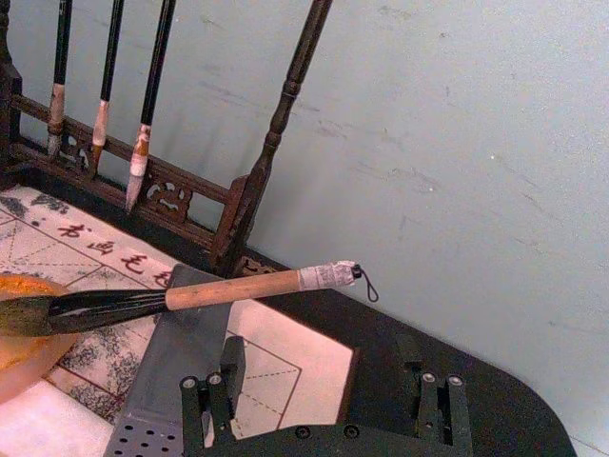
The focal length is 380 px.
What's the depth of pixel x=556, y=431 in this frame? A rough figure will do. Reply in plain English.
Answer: About 37 cm.
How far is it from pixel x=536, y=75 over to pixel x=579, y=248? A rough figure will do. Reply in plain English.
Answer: They're about 17 cm apart.
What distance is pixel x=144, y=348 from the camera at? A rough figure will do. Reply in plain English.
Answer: The depth is 28 cm.
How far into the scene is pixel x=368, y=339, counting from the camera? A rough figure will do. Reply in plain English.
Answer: Around 39 cm.
